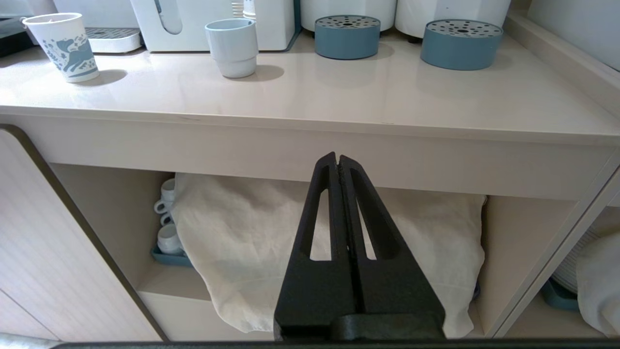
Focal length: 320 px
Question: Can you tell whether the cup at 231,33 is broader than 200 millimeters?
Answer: No

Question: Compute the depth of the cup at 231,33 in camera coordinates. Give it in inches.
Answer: 18

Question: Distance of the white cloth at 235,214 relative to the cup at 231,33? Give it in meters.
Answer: 0.41

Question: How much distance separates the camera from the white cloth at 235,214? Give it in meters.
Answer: 0.74

